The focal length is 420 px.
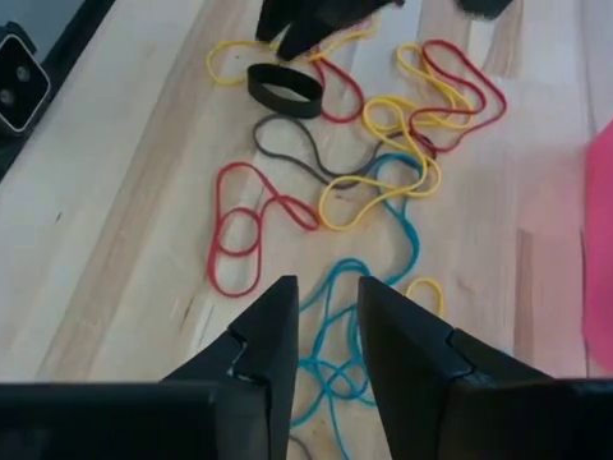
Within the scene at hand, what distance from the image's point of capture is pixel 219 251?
0.797 feet

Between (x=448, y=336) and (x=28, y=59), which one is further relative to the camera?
(x=28, y=59)

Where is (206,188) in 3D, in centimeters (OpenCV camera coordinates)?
(-6.2, -2.6, 25.8)

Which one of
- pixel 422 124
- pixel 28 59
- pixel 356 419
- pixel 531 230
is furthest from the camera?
pixel 422 124

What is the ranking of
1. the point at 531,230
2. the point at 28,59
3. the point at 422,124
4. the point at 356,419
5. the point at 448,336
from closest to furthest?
the point at 448,336 < the point at 356,419 < the point at 28,59 < the point at 531,230 < the point at 422,124

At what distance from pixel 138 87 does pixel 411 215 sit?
0.665ft

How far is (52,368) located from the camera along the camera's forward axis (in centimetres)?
20.9

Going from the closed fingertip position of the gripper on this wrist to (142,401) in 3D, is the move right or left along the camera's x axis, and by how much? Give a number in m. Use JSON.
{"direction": "left", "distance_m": 0.022}

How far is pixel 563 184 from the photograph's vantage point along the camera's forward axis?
0.291m

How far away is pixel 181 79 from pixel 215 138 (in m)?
0.054

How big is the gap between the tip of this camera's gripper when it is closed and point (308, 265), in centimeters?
13.7

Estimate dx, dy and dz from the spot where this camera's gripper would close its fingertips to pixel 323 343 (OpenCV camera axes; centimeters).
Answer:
(0.1, 4.4, 12.0)

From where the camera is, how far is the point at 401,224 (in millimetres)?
264

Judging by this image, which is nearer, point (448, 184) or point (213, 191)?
point (213, 191)

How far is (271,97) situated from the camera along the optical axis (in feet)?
0.906

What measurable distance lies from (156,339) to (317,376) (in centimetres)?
8.8

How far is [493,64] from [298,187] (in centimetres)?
19.4

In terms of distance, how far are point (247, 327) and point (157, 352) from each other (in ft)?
0.545

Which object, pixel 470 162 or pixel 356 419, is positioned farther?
pixel 470 162

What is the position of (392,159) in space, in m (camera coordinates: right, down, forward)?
(0.058, -0.048, 0.281)

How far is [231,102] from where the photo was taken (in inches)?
11.23

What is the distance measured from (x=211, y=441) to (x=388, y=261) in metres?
0.225

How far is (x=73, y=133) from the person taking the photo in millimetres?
262

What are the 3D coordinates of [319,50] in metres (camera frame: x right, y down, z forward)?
(0.010, -0.135, 0.312)

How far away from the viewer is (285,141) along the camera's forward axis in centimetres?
27.8

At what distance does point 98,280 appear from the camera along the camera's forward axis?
0.229m

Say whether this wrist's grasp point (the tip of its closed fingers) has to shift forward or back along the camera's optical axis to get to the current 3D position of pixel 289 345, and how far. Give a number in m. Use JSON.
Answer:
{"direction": "back", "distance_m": 0.035}
